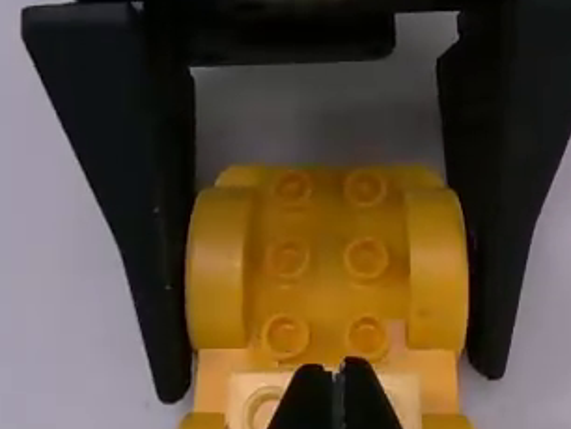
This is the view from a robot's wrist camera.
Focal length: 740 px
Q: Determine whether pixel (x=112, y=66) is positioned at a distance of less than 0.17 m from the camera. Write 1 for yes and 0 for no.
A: 1
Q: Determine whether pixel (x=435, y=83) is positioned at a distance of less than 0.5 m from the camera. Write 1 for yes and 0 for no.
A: 1
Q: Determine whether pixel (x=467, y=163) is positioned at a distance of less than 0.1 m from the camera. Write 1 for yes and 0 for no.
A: 0
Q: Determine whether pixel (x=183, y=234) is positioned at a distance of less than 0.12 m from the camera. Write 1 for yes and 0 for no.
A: 0
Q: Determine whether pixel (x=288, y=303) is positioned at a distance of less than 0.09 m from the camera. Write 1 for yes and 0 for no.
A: 0
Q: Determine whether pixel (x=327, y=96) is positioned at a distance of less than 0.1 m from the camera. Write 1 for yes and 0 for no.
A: 0
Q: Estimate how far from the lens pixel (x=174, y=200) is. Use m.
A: 0.140
